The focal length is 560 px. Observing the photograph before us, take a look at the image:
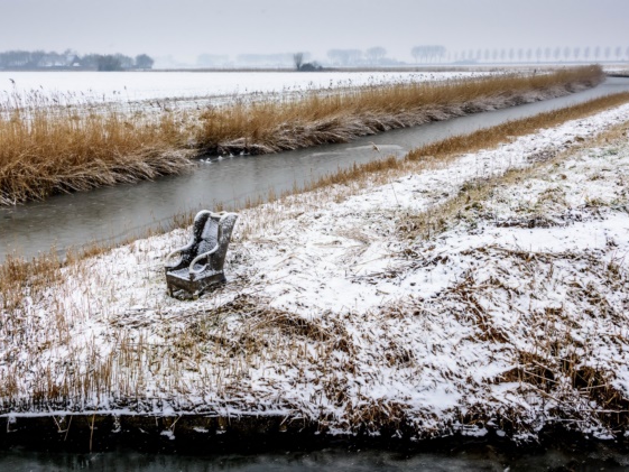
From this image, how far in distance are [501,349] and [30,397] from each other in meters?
3.72

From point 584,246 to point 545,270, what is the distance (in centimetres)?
67

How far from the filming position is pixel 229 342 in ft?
15.5

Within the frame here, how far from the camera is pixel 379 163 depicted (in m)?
12.7

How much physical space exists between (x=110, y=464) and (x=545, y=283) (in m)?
4.01

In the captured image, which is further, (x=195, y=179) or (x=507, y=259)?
(x=195, y=179)

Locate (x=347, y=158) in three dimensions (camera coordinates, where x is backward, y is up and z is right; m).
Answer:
(-14.86, 2.04, 0.85)

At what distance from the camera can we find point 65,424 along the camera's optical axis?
4053mm

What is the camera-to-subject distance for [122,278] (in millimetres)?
6008

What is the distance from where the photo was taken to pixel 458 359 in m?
4.61

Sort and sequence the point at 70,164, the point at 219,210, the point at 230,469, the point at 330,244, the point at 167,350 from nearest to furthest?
the point at 230,469
the point at 167,350
the point at 330,244
the point at 219,210
the point at 70,164

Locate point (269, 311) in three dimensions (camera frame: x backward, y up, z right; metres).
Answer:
(-5.05, -0.68, -0.41)

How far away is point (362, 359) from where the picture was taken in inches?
181

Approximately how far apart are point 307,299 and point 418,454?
1.79 meters

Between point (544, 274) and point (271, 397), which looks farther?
point (544, 274)

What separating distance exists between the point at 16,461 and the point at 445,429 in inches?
119

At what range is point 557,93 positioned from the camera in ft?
113

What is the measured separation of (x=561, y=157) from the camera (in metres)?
11.4

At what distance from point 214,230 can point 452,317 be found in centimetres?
244

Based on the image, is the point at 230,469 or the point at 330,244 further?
the point at 330,244

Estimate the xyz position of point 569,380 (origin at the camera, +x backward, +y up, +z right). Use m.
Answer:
(-4.43, -1.13, 1.99)

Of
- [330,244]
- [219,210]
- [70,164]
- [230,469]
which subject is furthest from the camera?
[70,164]

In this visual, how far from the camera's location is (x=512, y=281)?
530 cm
